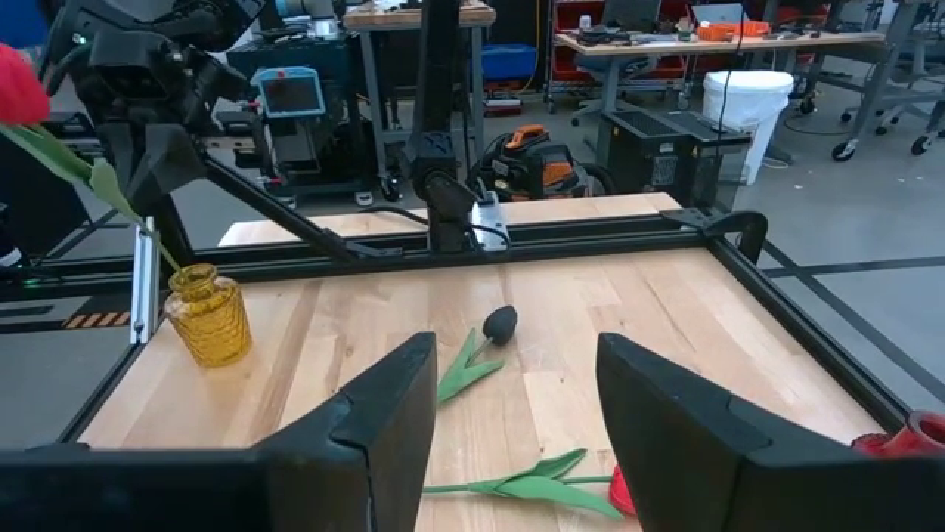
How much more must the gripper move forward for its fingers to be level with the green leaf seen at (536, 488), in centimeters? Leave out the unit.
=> 18.8
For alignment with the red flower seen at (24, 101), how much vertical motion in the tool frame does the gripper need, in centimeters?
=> up by 4.9
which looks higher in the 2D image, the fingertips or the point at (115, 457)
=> the fingertips
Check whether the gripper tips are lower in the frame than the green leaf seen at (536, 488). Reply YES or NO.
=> NO
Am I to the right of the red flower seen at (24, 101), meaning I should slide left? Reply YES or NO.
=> YES
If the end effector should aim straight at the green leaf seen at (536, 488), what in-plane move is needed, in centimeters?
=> right by 3.6; down by 23.2
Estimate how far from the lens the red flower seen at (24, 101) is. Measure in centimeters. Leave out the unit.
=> 29.9
